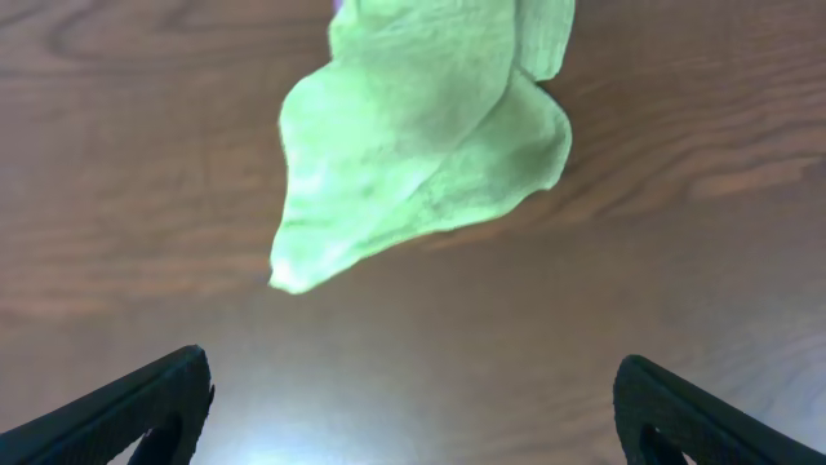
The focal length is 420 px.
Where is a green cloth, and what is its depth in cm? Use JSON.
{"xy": [426, 131], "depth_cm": 32.9}
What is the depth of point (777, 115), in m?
0.35
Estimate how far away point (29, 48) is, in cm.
37.3
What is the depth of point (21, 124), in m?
0.36
